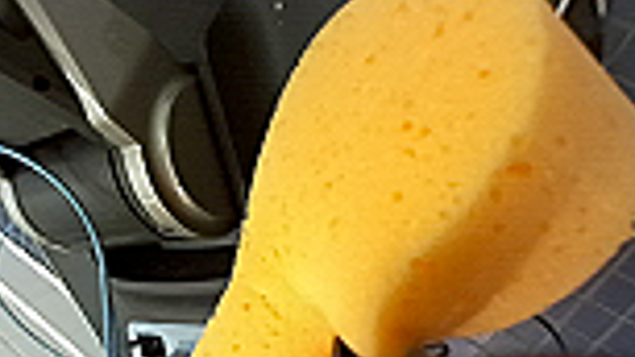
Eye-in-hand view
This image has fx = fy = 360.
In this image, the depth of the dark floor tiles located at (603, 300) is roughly 527 millimeters.
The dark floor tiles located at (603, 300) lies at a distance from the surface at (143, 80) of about 644 millimeters.
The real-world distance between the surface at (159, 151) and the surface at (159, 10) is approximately 173 millimeters.
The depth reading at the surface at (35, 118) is 208 millimeters.
